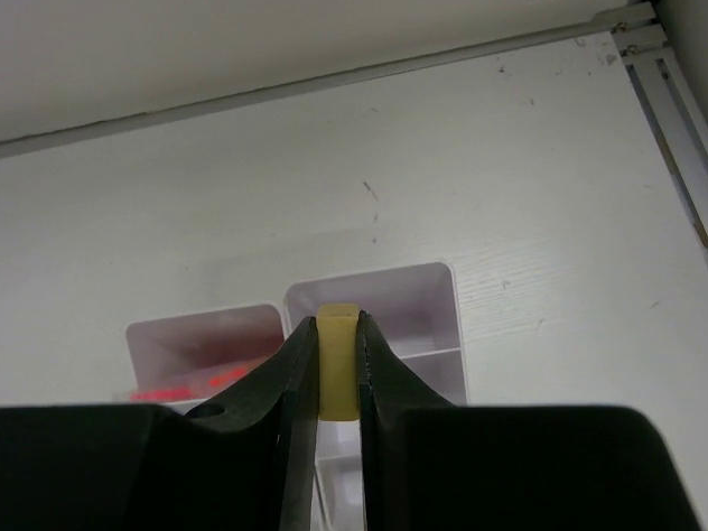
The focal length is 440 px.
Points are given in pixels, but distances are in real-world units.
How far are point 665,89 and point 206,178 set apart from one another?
44.9 cm

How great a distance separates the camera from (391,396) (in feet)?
0.27

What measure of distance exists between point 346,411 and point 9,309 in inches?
17.17

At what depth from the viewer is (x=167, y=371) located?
28.8 centimetres

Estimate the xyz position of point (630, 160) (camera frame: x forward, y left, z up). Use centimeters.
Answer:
(38.9, -24.6, 9.3)

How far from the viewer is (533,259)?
37.4 centimetres

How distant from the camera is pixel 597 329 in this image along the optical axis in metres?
0.35

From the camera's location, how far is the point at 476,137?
1.357 ft

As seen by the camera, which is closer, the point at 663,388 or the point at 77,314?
the point at 663,388

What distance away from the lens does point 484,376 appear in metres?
0.35

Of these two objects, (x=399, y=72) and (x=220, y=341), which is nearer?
(x=220, y=341)

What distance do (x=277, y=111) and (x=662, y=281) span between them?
382 mm

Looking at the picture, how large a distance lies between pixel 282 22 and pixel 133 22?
0.12m

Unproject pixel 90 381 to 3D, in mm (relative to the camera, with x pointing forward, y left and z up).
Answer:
(386, 232, -102)

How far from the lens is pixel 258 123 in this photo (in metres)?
0.45

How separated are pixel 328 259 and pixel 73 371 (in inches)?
9.77

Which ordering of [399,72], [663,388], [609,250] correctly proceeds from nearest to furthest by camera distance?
[663,388] < [609,250] < [399,72]

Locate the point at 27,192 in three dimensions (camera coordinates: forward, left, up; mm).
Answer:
(452, 336, 75)

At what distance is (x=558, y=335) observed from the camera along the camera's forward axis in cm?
35.3

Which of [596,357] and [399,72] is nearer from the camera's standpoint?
[596,357]

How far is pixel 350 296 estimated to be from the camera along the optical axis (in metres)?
0.27

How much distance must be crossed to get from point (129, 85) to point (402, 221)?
0.30m

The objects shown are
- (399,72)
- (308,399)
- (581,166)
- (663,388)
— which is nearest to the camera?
(308,399)
